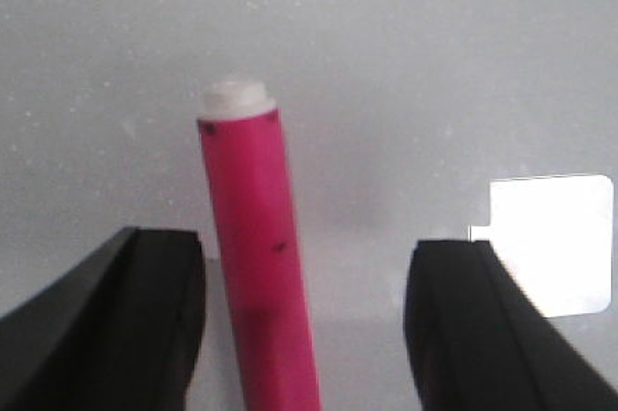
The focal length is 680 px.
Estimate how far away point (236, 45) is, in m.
0.136
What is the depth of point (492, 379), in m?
0.081
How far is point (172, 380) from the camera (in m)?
0.088
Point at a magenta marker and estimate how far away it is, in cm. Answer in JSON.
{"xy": [239, 125], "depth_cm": 12.1}
